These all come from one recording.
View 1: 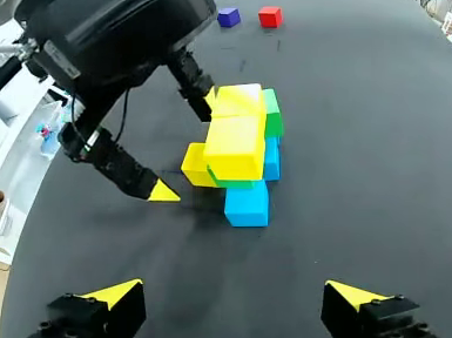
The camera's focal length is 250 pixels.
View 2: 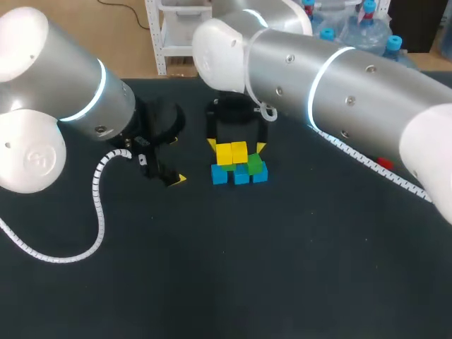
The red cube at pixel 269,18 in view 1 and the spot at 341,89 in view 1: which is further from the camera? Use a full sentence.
Looking at the red cube at pixel 269,18 in view 1 and the spot at 341,89 in view 1, the one further back is the red cube at pixel 269,18 in view 1.
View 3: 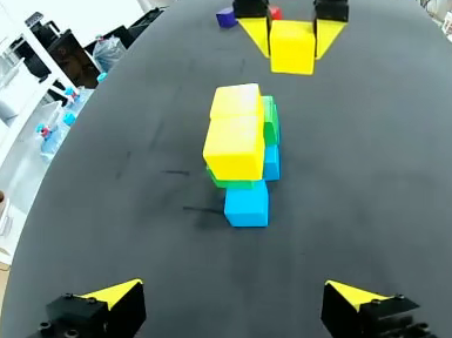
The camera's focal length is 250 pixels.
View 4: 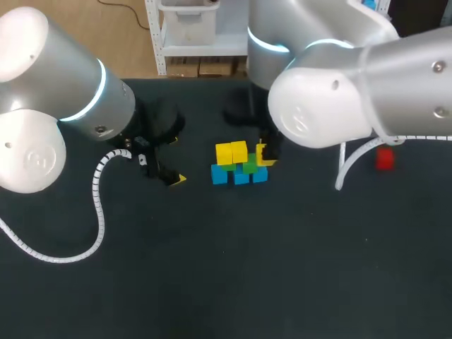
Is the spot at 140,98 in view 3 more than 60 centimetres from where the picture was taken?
nope
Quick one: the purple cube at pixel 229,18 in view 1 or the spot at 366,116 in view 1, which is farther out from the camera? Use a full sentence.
Between the spot at 366,116 in view 1 and the purple cube at pixel 229,18 in view 1, the object deeper in the scene is the purple cube at pixel 229,18 in view 1.
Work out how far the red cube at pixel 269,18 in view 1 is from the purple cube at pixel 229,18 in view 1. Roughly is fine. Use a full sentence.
The distance of the red cube at pixel 269,18 in view 1 from the purple cube at pixel 229,18 in view 1 is about 8 centimetres.
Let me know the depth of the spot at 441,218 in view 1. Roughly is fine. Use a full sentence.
Judging by eye, the spot at 441,218 in view 1 is 16 centimetres from the camera.
